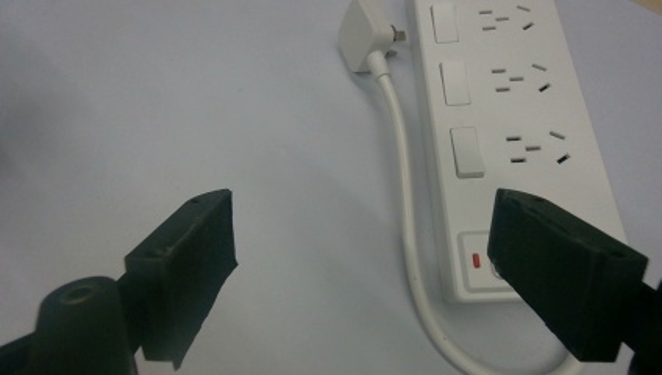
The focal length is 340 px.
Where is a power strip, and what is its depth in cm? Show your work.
Position in the image: (509, 130)
Edge pixels: (426, 154), (592, 133)
Size in pixels = √((592 − 426)² + (154 − 133)²) = 167 px
Real size ≈ 8.7 cm
Depth = focal length × real size ÷ size in pixels = 340 × 8.7 ÷ 167 = 17.7 cm
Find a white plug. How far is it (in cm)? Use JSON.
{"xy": [369, 35], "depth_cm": 20.5}
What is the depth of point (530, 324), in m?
0.175
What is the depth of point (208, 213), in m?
0.082
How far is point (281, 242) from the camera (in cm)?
20.2
